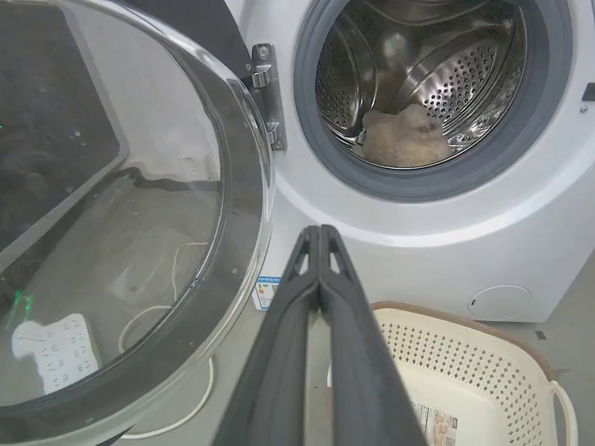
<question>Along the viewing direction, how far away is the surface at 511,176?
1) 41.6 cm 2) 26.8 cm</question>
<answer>1</answer>
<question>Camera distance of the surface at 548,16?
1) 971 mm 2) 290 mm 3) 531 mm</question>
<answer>2</answer>
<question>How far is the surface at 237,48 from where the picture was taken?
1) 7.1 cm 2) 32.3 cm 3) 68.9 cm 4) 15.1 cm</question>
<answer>2</answer>
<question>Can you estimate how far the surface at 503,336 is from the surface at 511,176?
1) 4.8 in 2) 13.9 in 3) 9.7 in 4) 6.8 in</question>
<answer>3</answer>
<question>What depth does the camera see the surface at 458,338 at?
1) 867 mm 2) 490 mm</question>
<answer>2</answer>
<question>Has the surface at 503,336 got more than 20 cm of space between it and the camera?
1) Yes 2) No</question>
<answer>1</answer>
